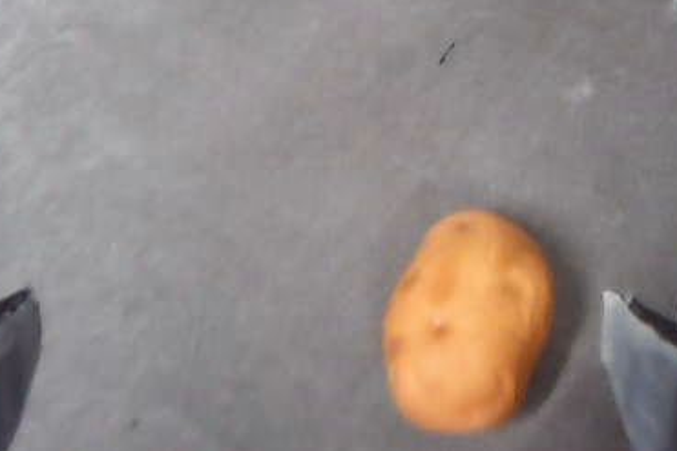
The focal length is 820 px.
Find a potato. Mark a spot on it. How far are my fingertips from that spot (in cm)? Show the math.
Where the fingertips would meet: at (336, 311), depth: about 13.4 cm
Potato: at (469, 316), depth: about 30.8 cm
Forward = object depth - fingertip depth = 30.8 - 13.4 = 17.4 cm
Right of the fingertips: about 5.0 cm
Down from the fingertips: about 3.6 cm
Straight-line distance = sqrt(forward^2 + right^2 + down^2) = sqrt(17.4^2 + 5.0^2 + 3.6^2) = 18.5 cm
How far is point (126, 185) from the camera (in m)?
0.448
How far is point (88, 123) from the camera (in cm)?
47.9
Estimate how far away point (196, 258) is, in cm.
41.2
